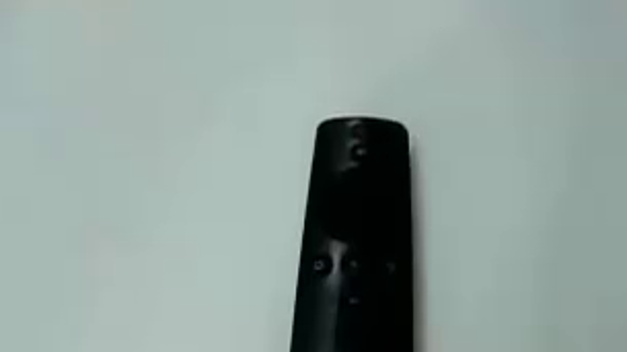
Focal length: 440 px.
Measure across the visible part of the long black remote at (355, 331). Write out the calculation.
Actual span ≈ 3.5 cm
Endpoints: (292, 331), (412, 331)
Apparent span = 412 - 292 = 120 px
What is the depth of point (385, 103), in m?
0.200
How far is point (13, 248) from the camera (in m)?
0.162
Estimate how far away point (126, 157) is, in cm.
18.6
